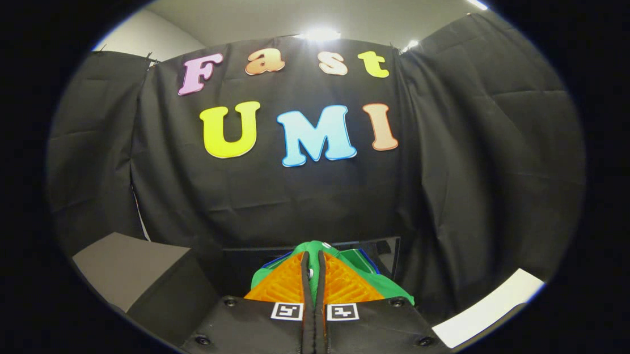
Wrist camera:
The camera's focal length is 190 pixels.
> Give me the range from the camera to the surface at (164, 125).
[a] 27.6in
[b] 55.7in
[a]
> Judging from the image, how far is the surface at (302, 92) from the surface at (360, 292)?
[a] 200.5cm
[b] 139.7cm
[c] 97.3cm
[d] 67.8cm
[c]
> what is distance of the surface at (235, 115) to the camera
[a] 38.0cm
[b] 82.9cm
[b]
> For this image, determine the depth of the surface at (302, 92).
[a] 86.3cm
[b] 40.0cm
[a]
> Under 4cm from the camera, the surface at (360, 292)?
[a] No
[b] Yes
[a]
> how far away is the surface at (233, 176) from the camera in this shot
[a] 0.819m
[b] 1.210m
[a]
